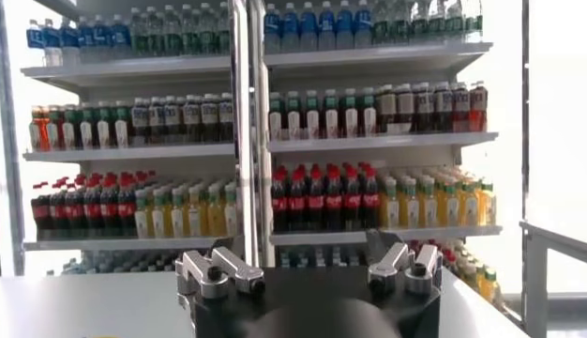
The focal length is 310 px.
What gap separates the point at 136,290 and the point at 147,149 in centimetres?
72.0

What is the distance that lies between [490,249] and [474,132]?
600 mm

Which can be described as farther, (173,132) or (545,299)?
(173,132)

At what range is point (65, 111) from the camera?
4.182 ft

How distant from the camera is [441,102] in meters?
1.18

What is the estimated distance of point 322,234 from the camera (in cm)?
117.0

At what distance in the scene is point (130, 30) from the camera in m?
1.27

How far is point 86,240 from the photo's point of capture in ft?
4.02

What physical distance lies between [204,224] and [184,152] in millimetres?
292

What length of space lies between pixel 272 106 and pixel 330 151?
1.329 ft

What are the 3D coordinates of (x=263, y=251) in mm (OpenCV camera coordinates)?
(-113, 306, 1159)

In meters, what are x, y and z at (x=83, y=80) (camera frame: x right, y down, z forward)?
(-0.936, -0.395, 1.397)

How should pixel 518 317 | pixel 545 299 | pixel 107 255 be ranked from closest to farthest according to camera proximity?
1. pixel 545 299
2. pixel 518 317
3. pixel 107 255

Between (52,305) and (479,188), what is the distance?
4.272ft

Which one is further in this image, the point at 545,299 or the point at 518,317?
the point at 518,317

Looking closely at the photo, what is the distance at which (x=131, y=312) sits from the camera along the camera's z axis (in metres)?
0.53

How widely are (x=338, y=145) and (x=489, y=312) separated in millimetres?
769

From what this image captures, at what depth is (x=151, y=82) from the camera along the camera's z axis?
1462 mm

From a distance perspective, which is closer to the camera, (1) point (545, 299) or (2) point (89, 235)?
(1) point (545, 299)

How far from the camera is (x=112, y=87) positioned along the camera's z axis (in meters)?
1.55

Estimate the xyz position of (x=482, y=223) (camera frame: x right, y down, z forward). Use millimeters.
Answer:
(717, 208, 1159)

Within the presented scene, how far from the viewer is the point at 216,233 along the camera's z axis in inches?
48.31

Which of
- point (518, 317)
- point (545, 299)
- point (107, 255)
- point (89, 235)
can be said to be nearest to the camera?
point (545, 299)
